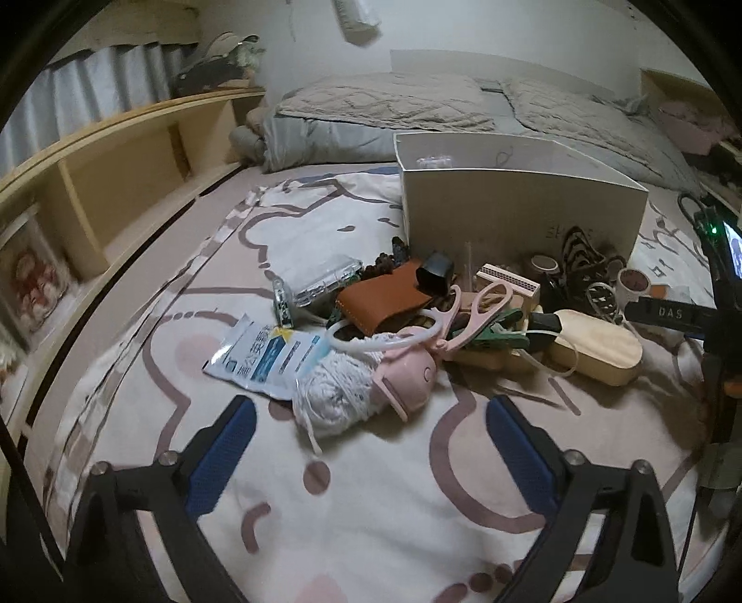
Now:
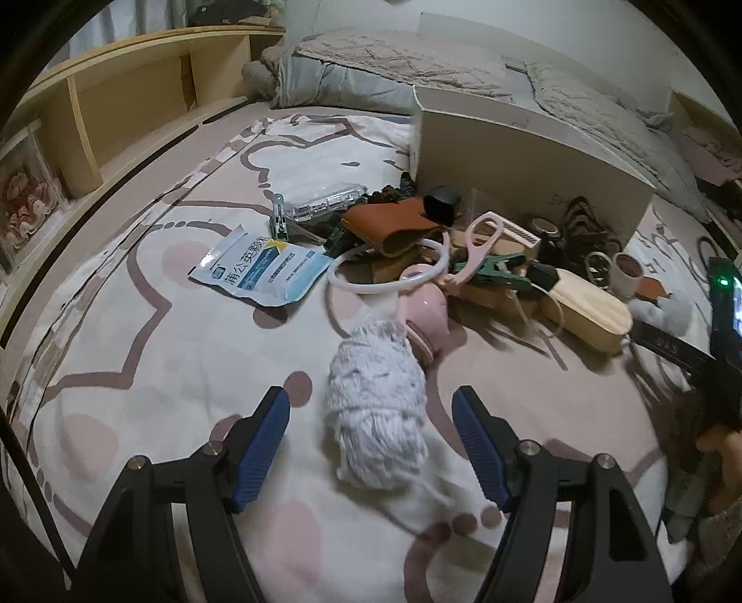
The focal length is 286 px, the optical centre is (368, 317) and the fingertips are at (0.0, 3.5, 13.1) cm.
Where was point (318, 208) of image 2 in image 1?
[316, 291]
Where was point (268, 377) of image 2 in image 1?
[287, 468]
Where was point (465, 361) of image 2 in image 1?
[475, 428]
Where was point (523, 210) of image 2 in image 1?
[521, 248]
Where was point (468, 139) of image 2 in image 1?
[453, 193]
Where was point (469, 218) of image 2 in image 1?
[467, 273]
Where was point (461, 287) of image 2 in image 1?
[453, 352]
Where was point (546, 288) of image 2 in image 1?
[552, 336]
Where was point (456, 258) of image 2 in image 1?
[454, 324]
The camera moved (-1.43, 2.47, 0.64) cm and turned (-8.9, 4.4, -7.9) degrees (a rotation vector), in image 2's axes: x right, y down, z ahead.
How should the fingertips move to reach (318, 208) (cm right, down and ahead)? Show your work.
Same point in image 1: (316, 291)
Lens distortion: too large to triangulate
Depth ≈ 21.7 cm
Right of the camera ≈ -4.1 cm
Down from the camera ≈ -8.9 cm
Offset = (right, down, depth) - fingertips = (-4.1, -8.9, 21.7) - (0.0, 3.5, 13.1) = (-4.1, -12.4, 8.6) cm
Would closing now pinch that exact spot? no
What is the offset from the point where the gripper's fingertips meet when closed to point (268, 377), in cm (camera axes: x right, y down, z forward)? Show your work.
Same point in image 1: (287, 468)
Lens distortion: too large to triangulate
Depth ≈ 15.1 cm
Right of the camera ≈ -5.6 cm
Down from the camera ≈ 3.3 cm
Offset = (right, down, depth) - fingertips = (-5.6, 3.3, 15.1) - (0.0, 3.5, 13.1) = (-5.6, -0.2, 2.0) cm
Would closing now pinch that exact spot? no
